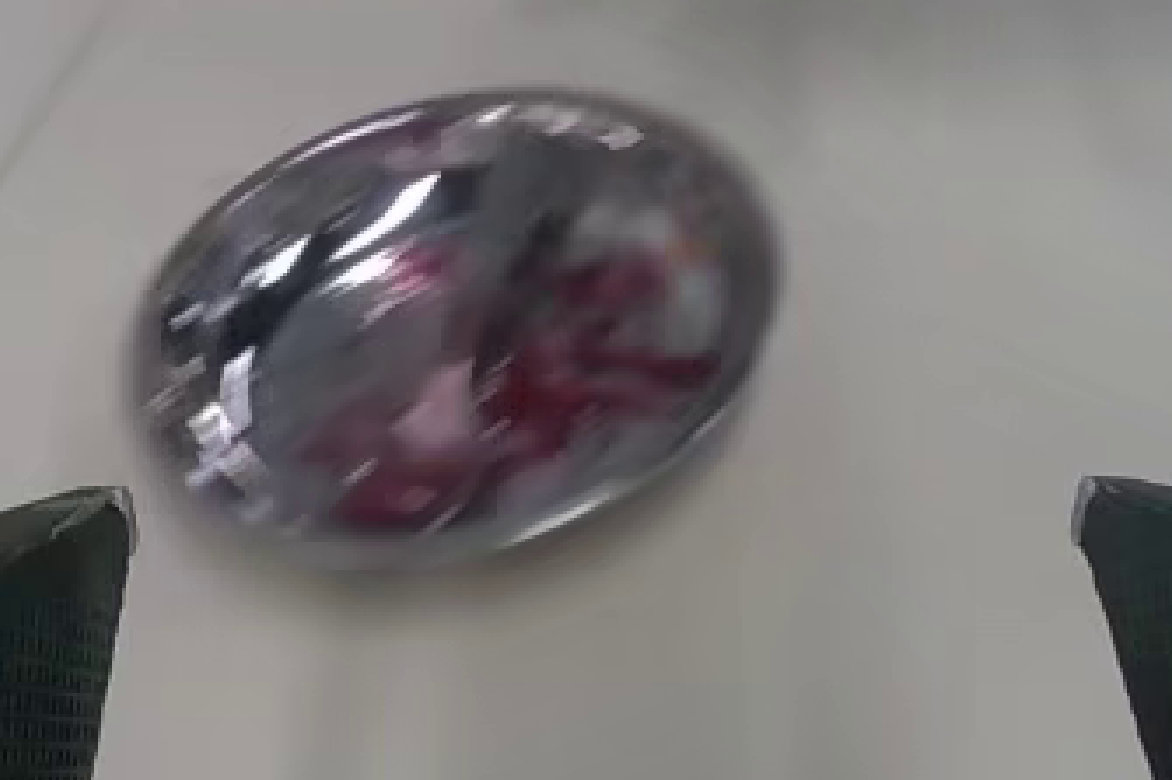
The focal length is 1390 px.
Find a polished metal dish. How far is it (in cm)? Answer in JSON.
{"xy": [477, 313], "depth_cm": 30.3}
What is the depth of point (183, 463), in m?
0.28
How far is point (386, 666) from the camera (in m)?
0.26
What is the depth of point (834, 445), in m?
0.27
